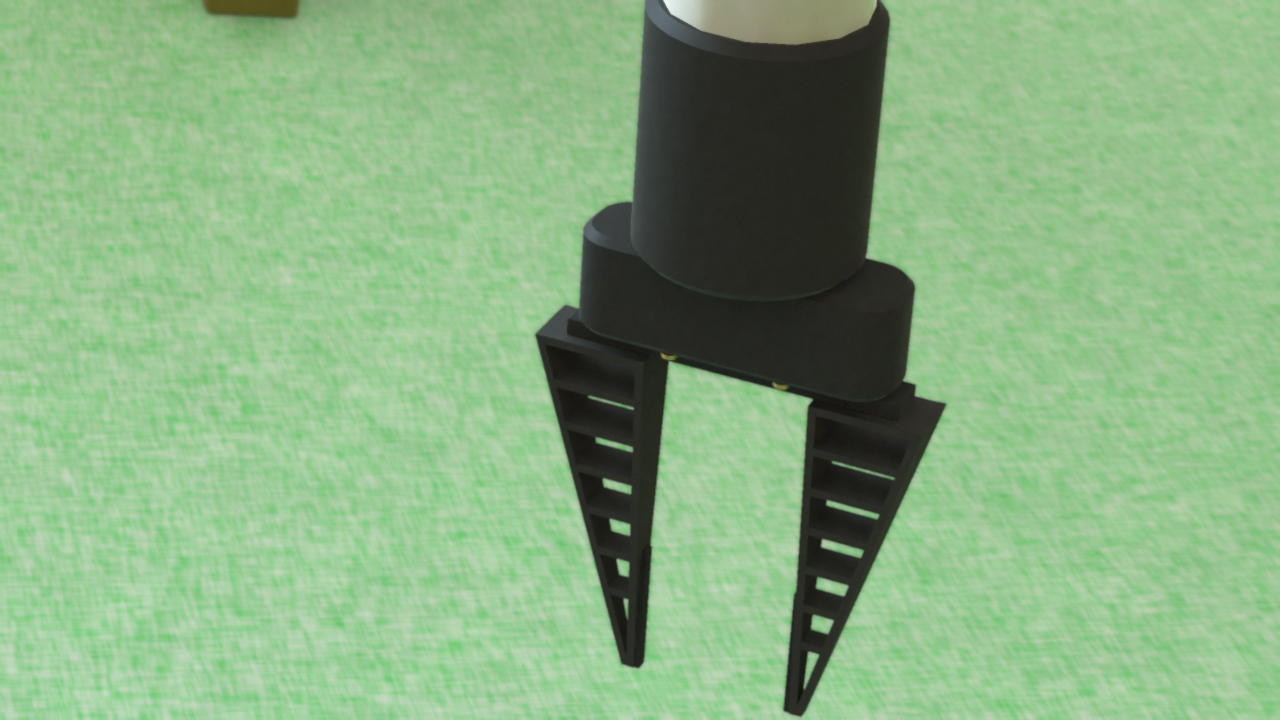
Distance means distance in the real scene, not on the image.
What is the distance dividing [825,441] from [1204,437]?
7.093 ft

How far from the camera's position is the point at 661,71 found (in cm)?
93.0

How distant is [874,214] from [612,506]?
2423 millimetres

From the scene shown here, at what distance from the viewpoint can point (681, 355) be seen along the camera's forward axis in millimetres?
983

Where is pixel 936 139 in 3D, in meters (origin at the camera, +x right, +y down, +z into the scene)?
(0.307, -0.228, 3.637)

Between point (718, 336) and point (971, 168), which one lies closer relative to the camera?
point (718, 336)

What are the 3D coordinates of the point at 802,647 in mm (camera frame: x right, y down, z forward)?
(47, 84, 1022)

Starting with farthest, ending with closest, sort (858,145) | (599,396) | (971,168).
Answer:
(971,168)
(599,396)
(858,145)

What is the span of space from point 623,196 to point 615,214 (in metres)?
2.39

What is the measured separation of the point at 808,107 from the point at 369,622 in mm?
1712

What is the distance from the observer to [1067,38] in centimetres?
397.7

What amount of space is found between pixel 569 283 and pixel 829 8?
7.442 ft

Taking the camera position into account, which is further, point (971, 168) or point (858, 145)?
point (971, 168)

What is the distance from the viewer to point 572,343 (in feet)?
3.28

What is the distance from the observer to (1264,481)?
3043 millimetres

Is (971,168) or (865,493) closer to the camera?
(865,493)

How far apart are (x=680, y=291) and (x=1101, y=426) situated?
7.067 feet

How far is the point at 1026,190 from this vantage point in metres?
3.55

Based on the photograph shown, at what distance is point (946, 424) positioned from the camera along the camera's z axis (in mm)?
3044

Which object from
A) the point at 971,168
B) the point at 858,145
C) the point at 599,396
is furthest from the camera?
the point at 971,168

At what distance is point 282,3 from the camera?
143.20 inches

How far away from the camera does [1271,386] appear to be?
3.22 metres

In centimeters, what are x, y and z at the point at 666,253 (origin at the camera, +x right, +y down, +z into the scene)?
(0.7, -2.9, 95.0)
